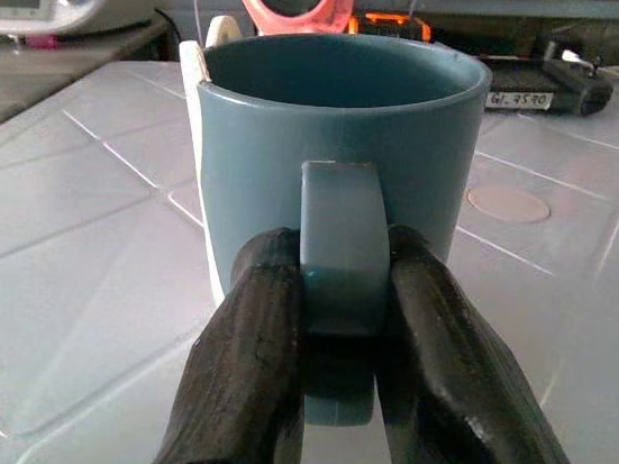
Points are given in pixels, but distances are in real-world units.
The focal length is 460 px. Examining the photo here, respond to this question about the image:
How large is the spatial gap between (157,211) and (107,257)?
1.79 inches

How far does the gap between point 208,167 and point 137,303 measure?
9.4cm

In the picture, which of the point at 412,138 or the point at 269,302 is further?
the point at 412,138

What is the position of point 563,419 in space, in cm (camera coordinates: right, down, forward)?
(7.9, 5.8, 14.5)

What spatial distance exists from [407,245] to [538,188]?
0.25 meters

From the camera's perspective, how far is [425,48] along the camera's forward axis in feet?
0.50

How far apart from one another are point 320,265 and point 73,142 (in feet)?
1.05

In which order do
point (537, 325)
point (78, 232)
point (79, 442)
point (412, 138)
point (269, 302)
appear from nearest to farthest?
point (269, 302) < point (412, 138) < point (79, 442) < point (537, 325) < point (78, 232)

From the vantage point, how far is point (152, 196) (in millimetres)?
262

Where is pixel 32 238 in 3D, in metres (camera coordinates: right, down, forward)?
(-0.136, 0.003, 0.220)

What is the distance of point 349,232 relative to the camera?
0.251ft

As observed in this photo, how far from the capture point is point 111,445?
0.13 meters

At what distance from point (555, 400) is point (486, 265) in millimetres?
75

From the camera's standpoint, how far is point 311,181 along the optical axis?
8.6 cm

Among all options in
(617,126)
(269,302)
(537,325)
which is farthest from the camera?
(617,126)

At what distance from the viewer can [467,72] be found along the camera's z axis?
13.7 centimetres

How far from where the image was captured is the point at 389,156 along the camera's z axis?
9.1 centimetres

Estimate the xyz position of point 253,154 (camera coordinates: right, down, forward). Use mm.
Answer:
(-12, -16, 94)

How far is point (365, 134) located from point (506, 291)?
141mm

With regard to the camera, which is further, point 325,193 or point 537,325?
point 537,325

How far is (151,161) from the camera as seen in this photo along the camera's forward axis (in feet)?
1.00

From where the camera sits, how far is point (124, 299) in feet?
0.60
